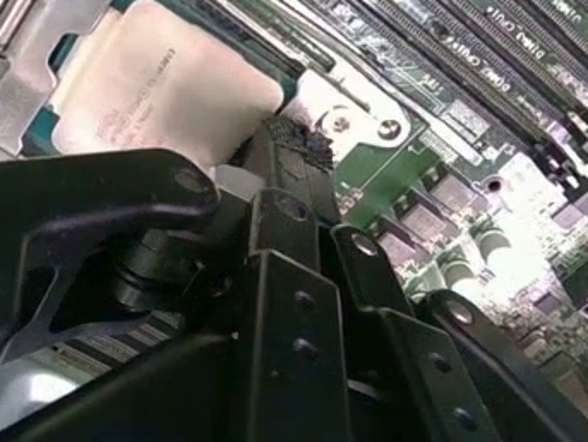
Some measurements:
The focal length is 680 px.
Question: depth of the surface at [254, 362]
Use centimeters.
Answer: 7.7 centimeters

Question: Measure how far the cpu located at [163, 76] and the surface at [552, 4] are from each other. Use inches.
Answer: 3.3 inches

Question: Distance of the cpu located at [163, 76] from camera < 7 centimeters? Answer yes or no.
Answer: no

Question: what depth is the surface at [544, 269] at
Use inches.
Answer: 7.5 inches

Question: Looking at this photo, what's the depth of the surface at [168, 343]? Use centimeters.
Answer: 8.3 centimeters

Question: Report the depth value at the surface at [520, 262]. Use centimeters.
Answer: 18.8 centimeters

